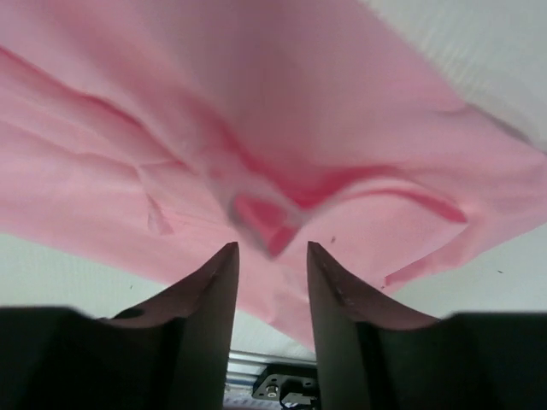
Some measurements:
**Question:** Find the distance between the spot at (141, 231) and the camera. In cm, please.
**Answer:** 22 cm, roughly.

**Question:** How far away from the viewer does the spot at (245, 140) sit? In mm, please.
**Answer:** I'd estimate 173 mm.

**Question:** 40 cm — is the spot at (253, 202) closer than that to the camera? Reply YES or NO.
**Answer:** YES.

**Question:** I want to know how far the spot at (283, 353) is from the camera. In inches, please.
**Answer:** Its depth is about 13 in.

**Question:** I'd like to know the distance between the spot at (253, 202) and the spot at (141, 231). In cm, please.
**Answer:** Roughly 8 cm in a straight line.

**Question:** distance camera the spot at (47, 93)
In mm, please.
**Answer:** Close to 154 mm.

